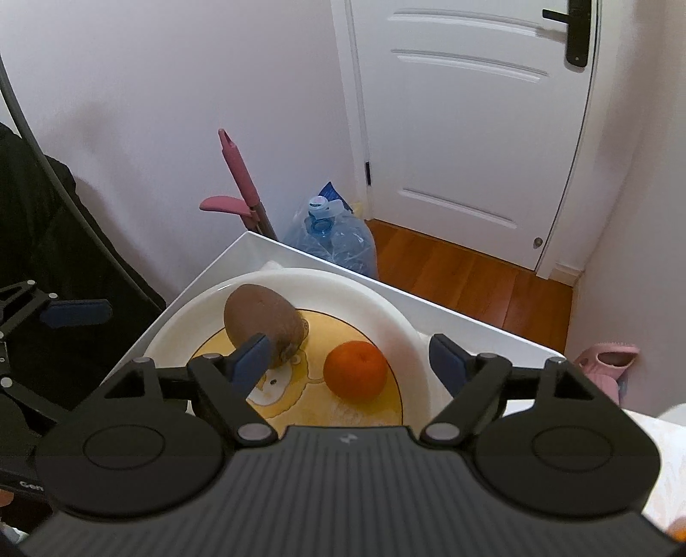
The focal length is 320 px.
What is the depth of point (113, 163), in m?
0.493
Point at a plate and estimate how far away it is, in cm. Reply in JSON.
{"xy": [386, 306], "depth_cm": 20.5}
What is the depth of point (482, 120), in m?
0.875
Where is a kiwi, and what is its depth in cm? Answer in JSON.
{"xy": [262, 321], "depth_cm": 20.0}
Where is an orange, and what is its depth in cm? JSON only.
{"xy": [355, 371], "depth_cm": 17.6}
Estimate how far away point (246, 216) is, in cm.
44.4
